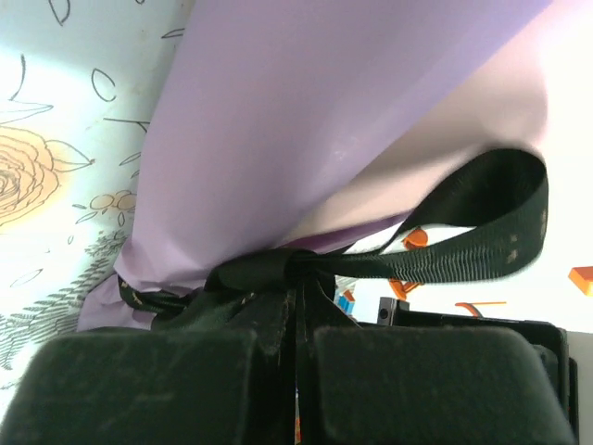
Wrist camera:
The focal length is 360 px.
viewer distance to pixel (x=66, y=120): 3.8 inches
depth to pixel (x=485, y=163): 7.7 inches
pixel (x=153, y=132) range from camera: 4.2 inches
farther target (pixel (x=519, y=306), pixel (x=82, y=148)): pixel (x=519, y=306)
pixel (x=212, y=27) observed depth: 3.7 inches
